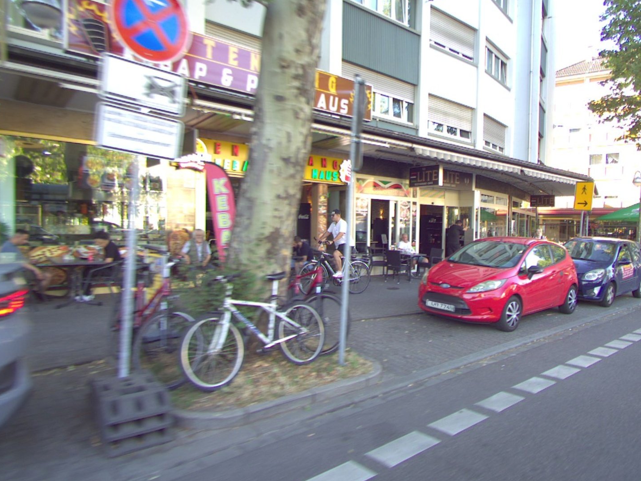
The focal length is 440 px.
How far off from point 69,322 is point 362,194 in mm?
8229

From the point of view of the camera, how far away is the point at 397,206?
44.7 feet

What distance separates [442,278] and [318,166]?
219 inches

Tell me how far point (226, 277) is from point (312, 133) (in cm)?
165

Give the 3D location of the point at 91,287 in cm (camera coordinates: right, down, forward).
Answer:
(-405, 80, 820)

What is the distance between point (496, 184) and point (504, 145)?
2274 mm

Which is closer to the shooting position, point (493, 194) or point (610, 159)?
point (493, 194)

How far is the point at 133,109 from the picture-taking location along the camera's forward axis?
3.46m

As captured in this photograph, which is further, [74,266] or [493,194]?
[493,194]

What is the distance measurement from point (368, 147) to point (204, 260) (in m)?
8.04

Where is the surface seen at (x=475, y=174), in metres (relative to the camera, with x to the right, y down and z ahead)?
(5.70, -2.34, 15.94)

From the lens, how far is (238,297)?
438 cm

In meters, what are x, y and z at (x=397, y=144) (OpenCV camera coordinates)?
(1.89, -2.23, 10.67)

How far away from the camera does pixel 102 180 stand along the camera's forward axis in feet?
29.4

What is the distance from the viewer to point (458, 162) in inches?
552

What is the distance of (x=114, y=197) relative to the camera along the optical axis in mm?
13713

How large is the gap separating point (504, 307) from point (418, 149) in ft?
17.2

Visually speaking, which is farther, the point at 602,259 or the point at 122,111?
the point at 602,259

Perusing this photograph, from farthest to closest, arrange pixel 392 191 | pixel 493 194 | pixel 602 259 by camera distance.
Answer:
pixel 493 194, pixel 392 191, pixel 602 259

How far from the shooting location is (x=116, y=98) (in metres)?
3.40

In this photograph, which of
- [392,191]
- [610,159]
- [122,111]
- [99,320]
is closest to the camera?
[122,111]

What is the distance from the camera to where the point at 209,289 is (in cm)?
423

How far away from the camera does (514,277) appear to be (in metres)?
6.94
